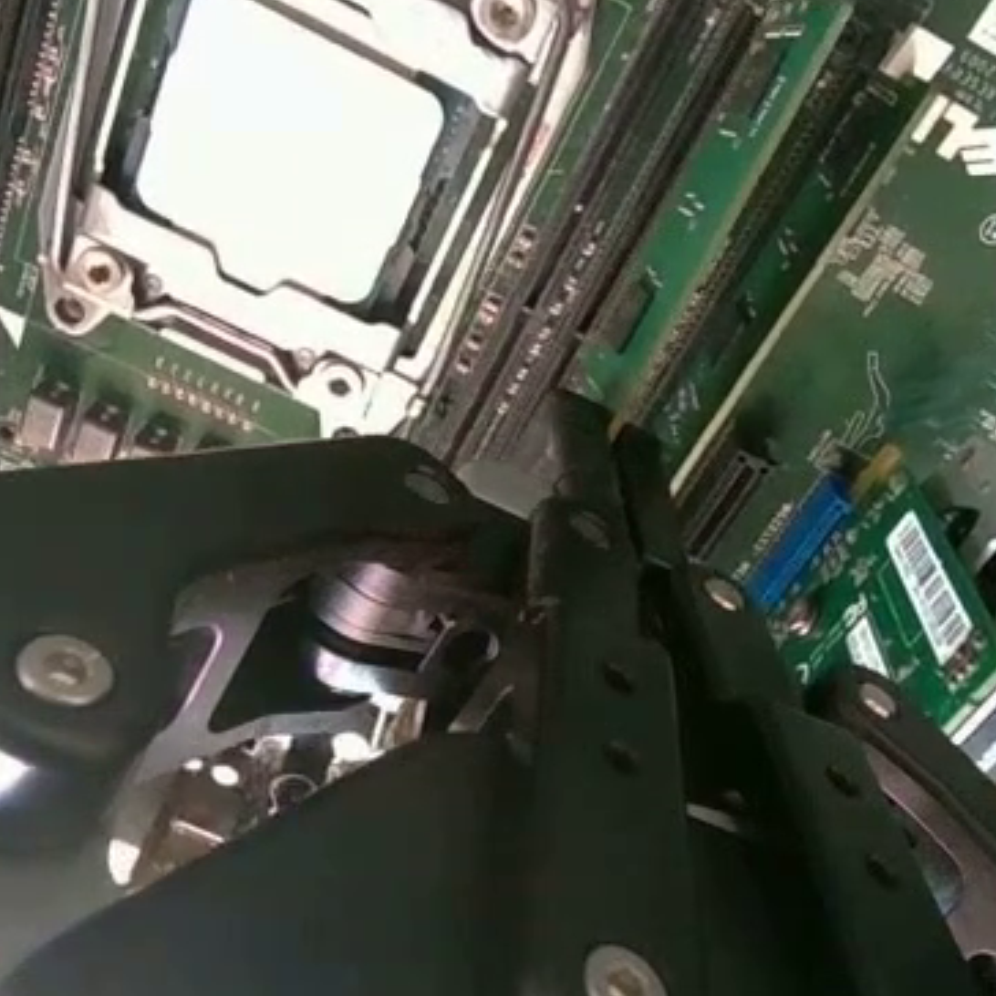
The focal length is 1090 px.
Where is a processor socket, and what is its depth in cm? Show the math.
Position in the image: (285, 143)
Edges: (73, 101), (530, 187)
Size in the image = √((530 - 73)² + (187 - 101)²) = 465 px
Actual size ≈ 7.7 cm
Distance = focal length · actual size / size in the image = 1090 · 7.7 / 465 = 18.0 cm
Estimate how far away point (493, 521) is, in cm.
12.4
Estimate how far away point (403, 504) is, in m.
0.114
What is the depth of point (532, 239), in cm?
18.6
